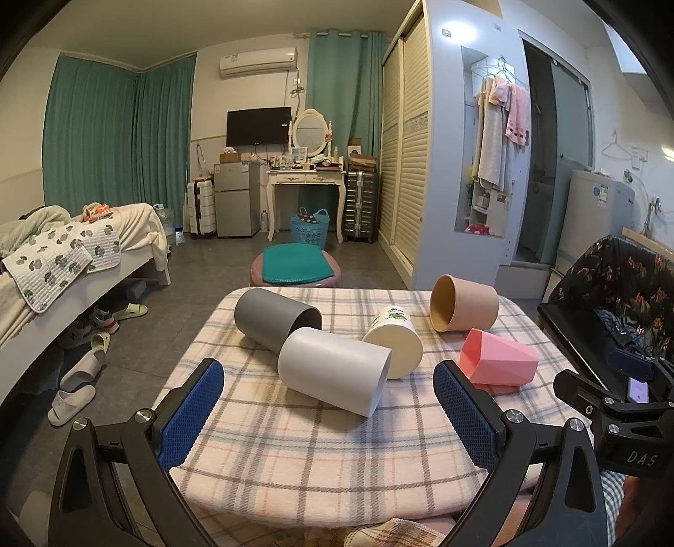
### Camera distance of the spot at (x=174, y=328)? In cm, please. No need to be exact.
About 117 cm

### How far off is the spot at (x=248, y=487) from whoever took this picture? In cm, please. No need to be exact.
About 16 cm

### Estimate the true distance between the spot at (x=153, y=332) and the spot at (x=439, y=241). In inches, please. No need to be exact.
About 65 in

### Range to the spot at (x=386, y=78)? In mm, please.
About 2023 mm

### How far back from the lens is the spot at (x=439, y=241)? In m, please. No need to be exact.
About 1.38 m

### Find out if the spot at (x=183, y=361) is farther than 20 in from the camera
No

